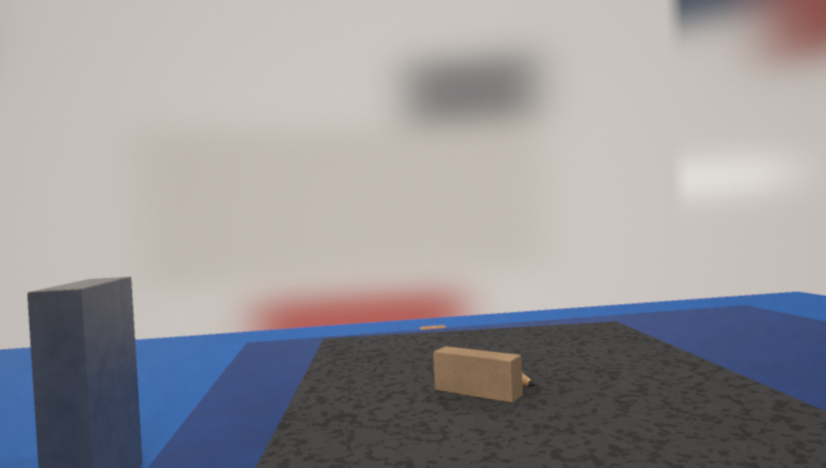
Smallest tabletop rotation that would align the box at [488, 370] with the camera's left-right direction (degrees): 35
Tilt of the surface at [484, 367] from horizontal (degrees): 90
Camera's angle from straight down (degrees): 89
